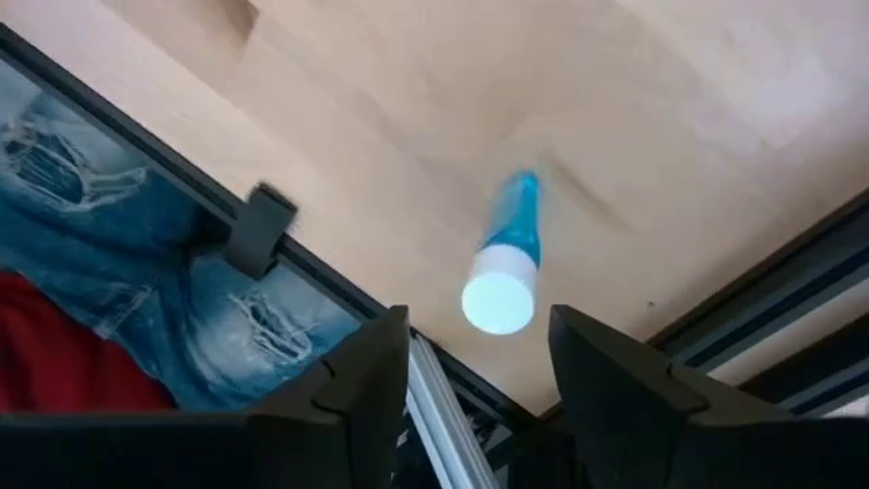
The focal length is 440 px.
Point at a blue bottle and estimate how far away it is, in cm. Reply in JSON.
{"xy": [498, 287], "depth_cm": 13.7}
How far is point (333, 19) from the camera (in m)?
0.193
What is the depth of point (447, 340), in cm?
26.3
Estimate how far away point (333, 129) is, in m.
0.217
